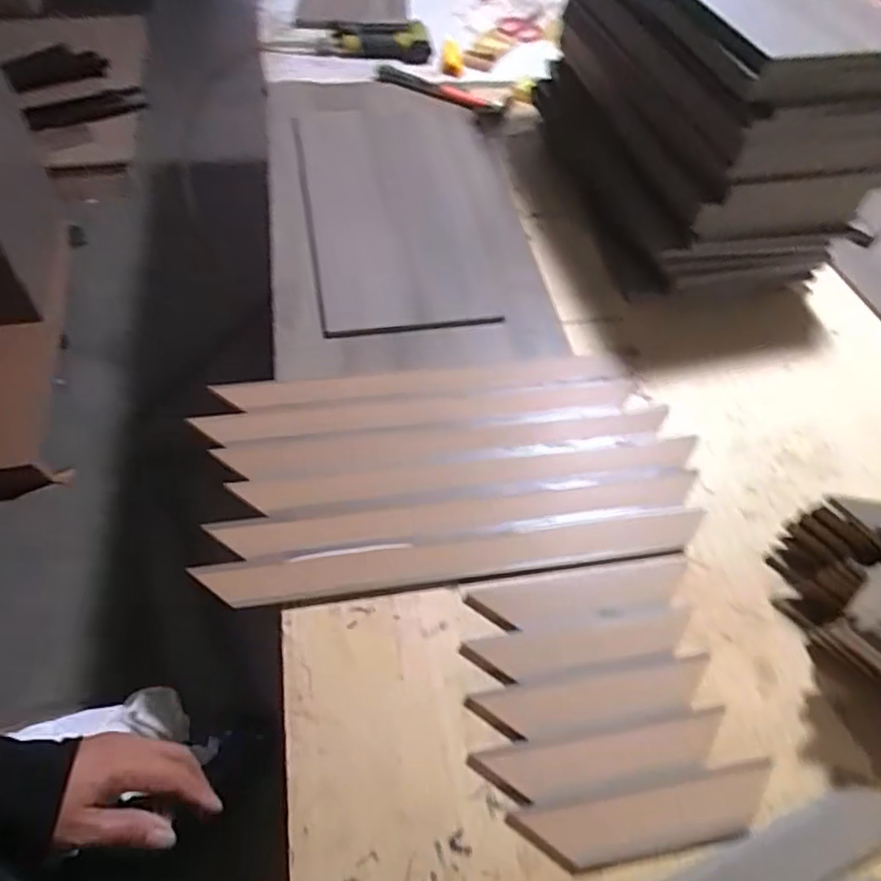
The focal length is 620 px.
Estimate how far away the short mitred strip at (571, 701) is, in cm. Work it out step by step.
Edge pixels: (465, 706), (706, 666)
Actual size ≈ 21.7 cm
Apparent size = √((706 - 465)² + (706 - 666)²) = 244 px
Distance from the camera = focal length · actual size / apparent size = 620 · 21.7 / 244 = 55.1 cm
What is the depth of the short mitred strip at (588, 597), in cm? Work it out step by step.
Edge pixels: (466, 604), (685, 570)
Actual size ≈ 21.9 cm
Apparent size = √((685 - 466)² + (604 - 570)²) = 222 px
Distance from the camera = focal length · actual size / apparent size = 620 · 21.9 / 222 = 61.2 cm
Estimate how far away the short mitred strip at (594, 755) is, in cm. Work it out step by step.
Edge pixels: (466, 762), (721, 716)
Actual size ≈ 21.8 cm
Apparent size = √((721 - 466)² + (762 - 716)²) = 259 px
Distance from the camera = focal length · actual size / apparent size = 620 · 21.8 / 259 = 52.2 cm
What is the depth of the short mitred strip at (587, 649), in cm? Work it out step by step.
Edge pixels: (464, 656), (688, 621)
Actual size ≈ 21.2 cm
Apparent size = √((688 - 464)² + (656 - 621)²) = 227 px
Distance from the camera = focal length · actual size / apparent size = 620 · 21.2 / 227 = 57.9 cm
